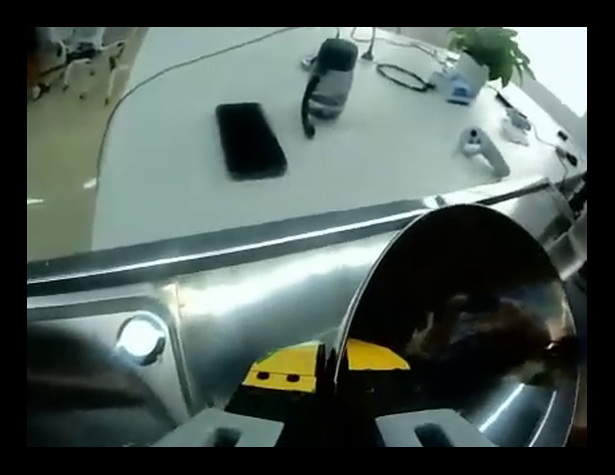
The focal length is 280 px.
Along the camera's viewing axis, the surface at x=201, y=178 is 32.0 cm out.
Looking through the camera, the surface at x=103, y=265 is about 18.1 cm away.
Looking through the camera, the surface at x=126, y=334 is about 16.9 cm away.
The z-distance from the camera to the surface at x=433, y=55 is 106.8 cm.
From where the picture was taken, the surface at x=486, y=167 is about 49.8 cm away.
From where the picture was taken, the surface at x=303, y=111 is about 41.9 cm away.
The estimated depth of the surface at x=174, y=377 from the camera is 16.2 cm.
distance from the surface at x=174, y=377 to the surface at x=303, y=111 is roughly 40.1 cm
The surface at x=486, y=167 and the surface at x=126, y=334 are 64.6 cm apart.
